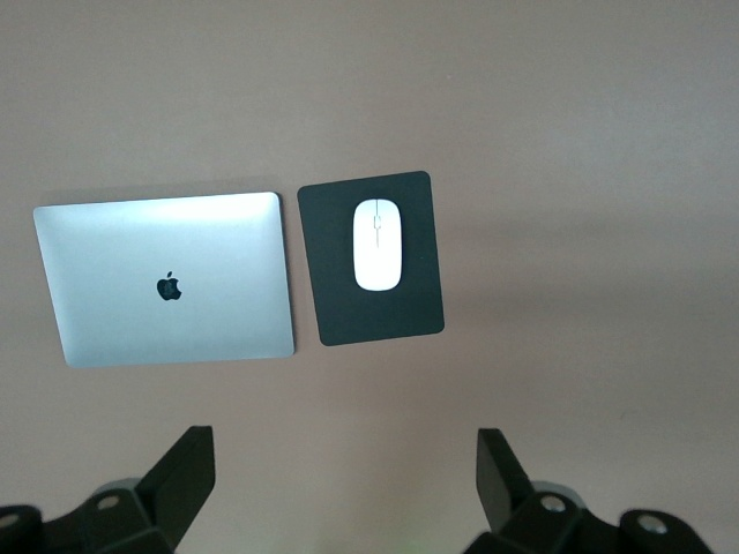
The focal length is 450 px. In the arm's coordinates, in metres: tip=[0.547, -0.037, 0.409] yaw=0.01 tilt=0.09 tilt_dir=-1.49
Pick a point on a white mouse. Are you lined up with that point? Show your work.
White mouse: at (378, 242)
Spot straight below the gripper: (362, 276)
Error right in the picture ≈ 0.020 m
Error up in the picture ≈ 0.041 m
Picture right, in the arm's axes = (cos(yaw), sin(yaw)) = (cos(0.01), sin(0.01)) = (1.000, 0.010)
Picture up, in the arm's axes = (-sin(yaw), cos(yaw)) = (-0.010, 1.000)
Move = error right × picture right + error up × picture up = 0.020 × (1.000, 0.010) + 0.041 × (-0.010, 1.000) = (0.020, 0.041) m
Target = tip + move = (0.547, -0.037) + (0.020, 0.041) = (0.567, 0.004) m
Length of the move = √(0.020² + 0.041²) = 0.046 m
Lined up (within 0.02 m)? 0.046 ≥ 0.02, so no
